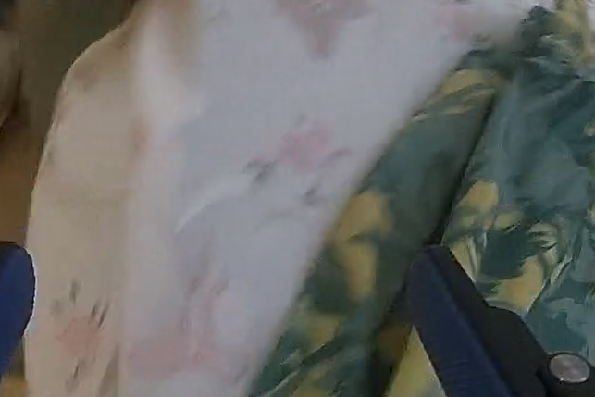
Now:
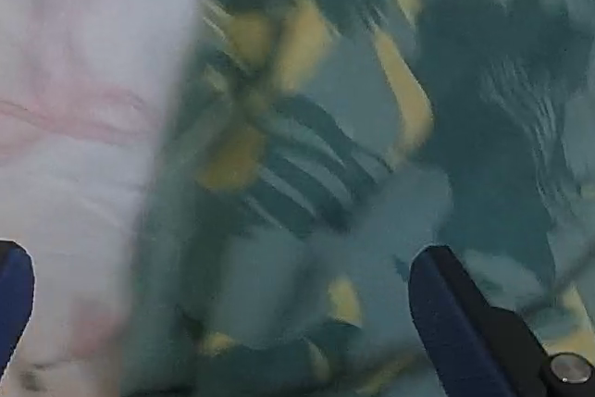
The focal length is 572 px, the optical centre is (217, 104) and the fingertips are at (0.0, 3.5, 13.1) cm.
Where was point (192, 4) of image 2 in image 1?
[289, 299]
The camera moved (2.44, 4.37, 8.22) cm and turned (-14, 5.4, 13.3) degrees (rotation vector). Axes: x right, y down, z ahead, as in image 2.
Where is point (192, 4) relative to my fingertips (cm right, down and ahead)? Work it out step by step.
In image 1: (289, 299)
Lens distortion: too large to triangulate
Depth by eye ≈ 14.8 cm
Right of the camera = (x - centre x) × depth / focal length = (192 - 217) × 14.8 / 572 = -0.6 cm
Down from the camera = (y - centre y) × depth / focal length = (4 - 104) × 14.8 / 572 = -2.6 cm
From the fingertips = (right, down, depth) - fingertips = (-0.6, -2.6, 14.8) - (0.0, 3.5, 13.1) = (-0.6, -6.1, 1.7) cm
Would the fingertips close on that exact spot? no
